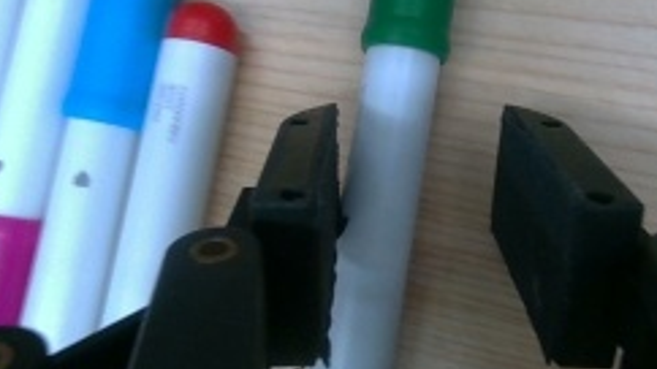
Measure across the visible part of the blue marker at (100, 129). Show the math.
True size ~ 1.4 cm
Opposite edges: (65, 120), (136, 138)
Size in pixels = sqrt((136 - 65)**2 + (138 - 120)**2) = 73 px
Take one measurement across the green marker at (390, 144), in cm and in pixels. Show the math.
True size ~ 1.3 cm
Opposite edges: (354, 139), (424, 149)
Size in pixels = sqrt((424 - 354)**2 + (149 - 139)**2) = 71 px
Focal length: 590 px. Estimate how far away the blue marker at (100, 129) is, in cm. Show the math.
Distance from the camera = focal length * true size / size in pixels = 590 * 1.4 / 73 = 11.3 cm
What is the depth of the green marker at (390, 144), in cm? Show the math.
Distance from the camera = focal length * true size / size in pixels = 590 * 1.3 / 71 = 10.8 cm
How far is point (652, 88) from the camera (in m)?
0.115
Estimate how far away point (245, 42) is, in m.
0.129
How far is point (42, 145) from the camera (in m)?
0.118
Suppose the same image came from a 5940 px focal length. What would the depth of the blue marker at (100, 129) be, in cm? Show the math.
Distance from the camera = focal length * true size / size in pixels = 5940 * 1.4 / 73 = 113.9 cm
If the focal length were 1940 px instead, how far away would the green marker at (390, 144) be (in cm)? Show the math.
Distance from the camera = focal length * true size / size in pixels = 1940 * 1.3 / 71 = 35.5 cm
